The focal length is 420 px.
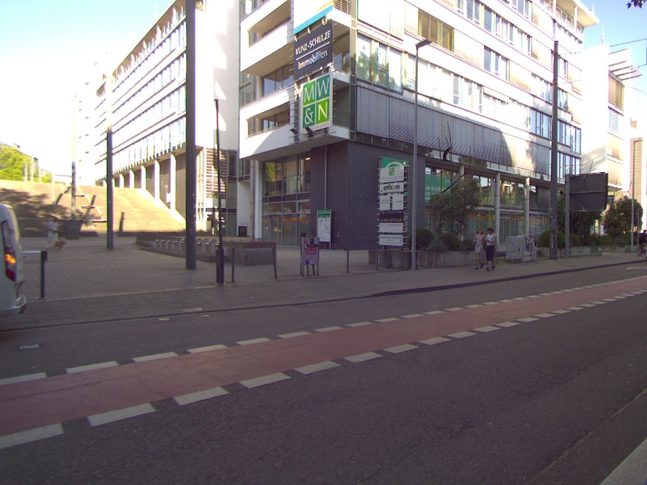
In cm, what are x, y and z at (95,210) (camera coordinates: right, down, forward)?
(-2294, -307, 4416)

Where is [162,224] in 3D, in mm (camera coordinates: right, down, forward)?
(-15668, -1689, 42314)

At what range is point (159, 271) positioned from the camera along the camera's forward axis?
14.5 meters

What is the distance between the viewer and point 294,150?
28.9 meters

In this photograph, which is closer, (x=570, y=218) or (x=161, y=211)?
(x=570, y=218)

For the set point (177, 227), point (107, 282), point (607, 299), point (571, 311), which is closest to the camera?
point (571, 311)

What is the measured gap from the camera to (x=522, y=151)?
3676 cm

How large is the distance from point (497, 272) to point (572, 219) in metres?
15.4

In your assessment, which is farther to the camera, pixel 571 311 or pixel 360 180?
pixel 360 180

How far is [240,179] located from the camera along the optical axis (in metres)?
46.0

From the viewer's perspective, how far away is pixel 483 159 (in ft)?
108

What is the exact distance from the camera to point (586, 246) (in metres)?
27.1

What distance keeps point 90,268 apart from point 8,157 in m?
81.0

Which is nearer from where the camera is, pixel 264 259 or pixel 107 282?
pixel 107 282

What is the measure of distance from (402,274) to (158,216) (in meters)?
37.4

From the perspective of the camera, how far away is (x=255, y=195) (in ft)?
108

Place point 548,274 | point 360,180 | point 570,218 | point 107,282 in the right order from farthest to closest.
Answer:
point 570,218
point 360,180
point 548,274
point 107,282

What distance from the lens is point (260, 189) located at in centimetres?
3277

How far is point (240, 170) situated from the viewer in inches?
1831

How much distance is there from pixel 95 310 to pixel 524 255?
19369 mm

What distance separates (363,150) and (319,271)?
1230 centimetres

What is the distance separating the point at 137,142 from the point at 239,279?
50454 mm

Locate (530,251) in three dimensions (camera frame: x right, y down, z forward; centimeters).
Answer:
(1078, 48, 2158)
